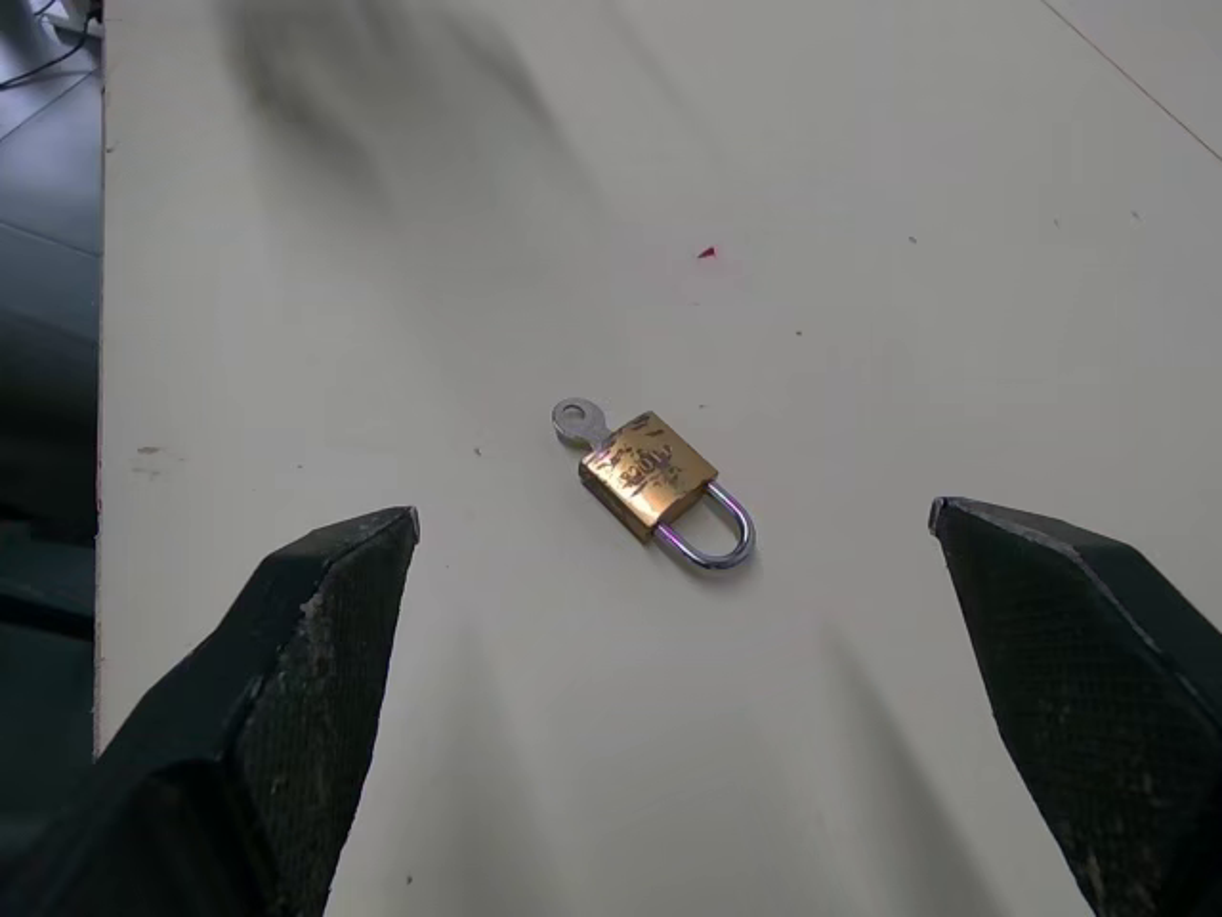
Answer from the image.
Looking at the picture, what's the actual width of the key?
0.5 inches
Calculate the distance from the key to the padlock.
1.0 inches
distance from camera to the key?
7.3 inches
